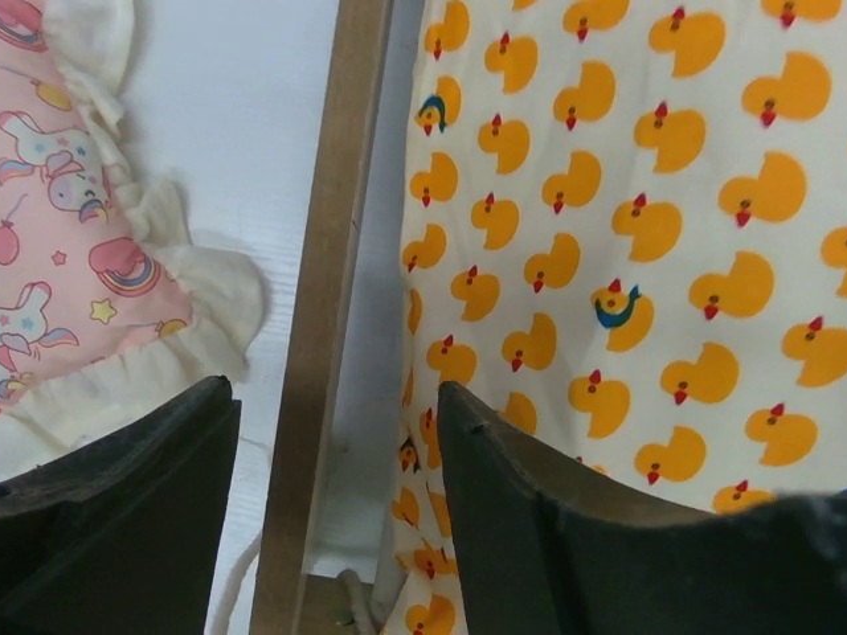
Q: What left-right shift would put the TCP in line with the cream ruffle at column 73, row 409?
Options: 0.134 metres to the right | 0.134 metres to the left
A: 0.134 metres to the left
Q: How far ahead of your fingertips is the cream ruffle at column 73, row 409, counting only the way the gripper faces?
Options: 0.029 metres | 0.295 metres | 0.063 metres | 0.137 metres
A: 0.063 metres
